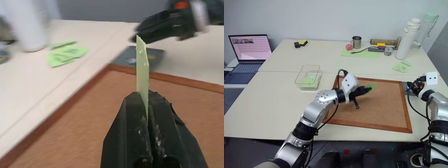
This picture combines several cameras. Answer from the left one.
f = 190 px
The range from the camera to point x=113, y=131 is 6.6 centimetres.
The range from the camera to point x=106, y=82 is 32.8 centimetres.
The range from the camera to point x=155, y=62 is 37.2 centimetres.
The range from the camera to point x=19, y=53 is 52.3 centimetres.
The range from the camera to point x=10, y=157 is 22.9 centimetres.
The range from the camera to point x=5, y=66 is 47.0 centimetres.
